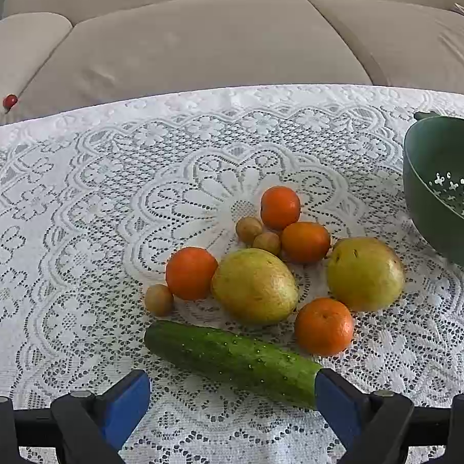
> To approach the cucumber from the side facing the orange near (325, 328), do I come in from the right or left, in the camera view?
Right.
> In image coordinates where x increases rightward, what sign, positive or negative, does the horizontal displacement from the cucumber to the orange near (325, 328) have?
Positive.
